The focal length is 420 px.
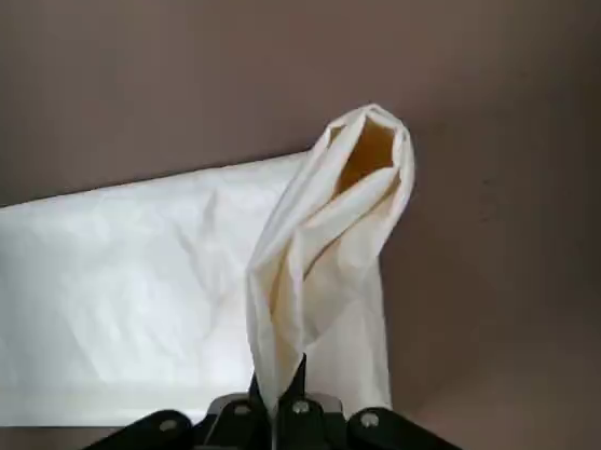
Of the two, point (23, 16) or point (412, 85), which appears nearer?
point (412, 85)

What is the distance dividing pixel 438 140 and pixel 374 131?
18.5cm

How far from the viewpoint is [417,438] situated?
95 mm

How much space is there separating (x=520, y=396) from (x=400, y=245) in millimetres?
155

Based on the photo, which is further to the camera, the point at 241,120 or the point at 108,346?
the point at 108,346

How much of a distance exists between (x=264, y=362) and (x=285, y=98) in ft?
0.841

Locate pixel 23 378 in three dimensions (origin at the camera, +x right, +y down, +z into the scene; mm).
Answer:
(-307, 170, 466)

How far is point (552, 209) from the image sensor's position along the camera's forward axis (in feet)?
1.001

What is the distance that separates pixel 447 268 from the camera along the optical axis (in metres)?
0.332

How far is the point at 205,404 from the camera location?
40.7cm

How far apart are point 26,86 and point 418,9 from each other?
37.5 cm

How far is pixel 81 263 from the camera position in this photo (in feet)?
1.384

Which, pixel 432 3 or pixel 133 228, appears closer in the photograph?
pixel 432 3

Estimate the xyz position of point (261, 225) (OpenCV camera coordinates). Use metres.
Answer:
(-0.034, 0.000, 0.365)

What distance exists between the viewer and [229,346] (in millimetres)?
393

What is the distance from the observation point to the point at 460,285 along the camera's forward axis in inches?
13.05

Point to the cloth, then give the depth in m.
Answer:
[328, 243], 0.150 m

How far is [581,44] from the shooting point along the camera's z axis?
285 mm
